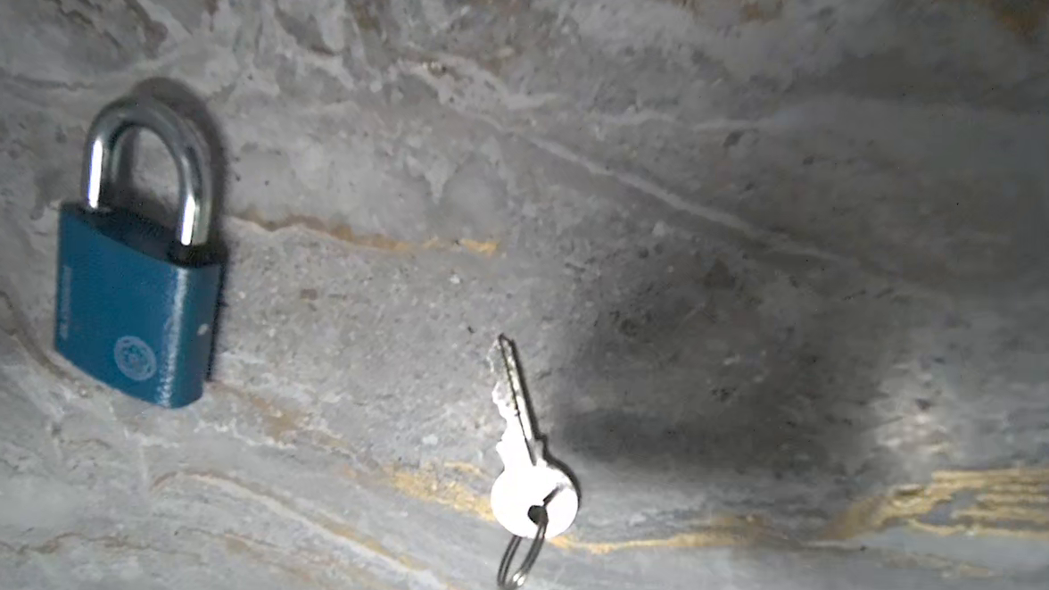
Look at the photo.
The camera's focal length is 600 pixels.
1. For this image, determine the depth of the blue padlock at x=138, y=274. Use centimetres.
13.0 cm
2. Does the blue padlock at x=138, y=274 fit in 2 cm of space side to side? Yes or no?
no
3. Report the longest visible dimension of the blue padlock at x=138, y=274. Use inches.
2.5 in
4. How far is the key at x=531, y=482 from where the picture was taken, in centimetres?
13.4 cm
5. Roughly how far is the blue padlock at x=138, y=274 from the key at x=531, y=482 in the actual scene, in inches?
3.8 in
